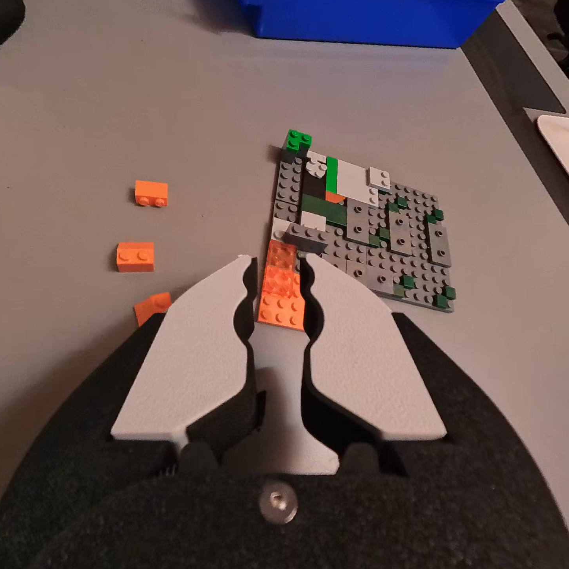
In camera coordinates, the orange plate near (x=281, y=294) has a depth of 17.4 cm.
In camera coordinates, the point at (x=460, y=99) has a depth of 32.9 cm.
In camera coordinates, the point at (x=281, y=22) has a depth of 25.5 cm.
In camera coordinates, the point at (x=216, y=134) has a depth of 20.8 cm.
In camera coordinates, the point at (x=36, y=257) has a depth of 14.5 cm.
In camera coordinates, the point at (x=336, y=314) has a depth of 9.5 cm.
